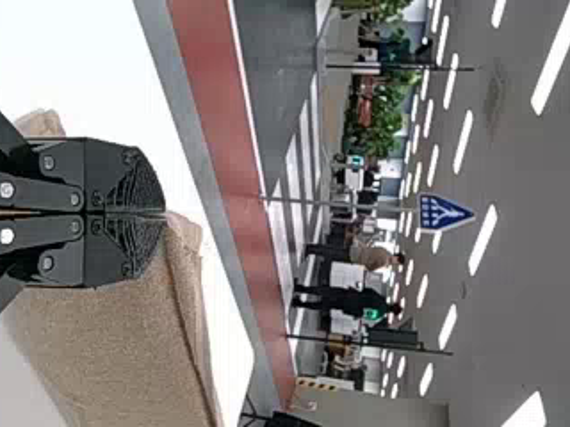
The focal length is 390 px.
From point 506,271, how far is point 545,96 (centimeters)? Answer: 201 centimeters.
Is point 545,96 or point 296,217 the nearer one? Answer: Point 545,96.
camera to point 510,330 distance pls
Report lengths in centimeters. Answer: 427 centimeters.
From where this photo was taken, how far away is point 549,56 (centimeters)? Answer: 364 centimeters.
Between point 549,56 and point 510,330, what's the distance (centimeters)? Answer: 292 centimeters.
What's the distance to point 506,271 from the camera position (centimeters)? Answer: 450 centimeters.
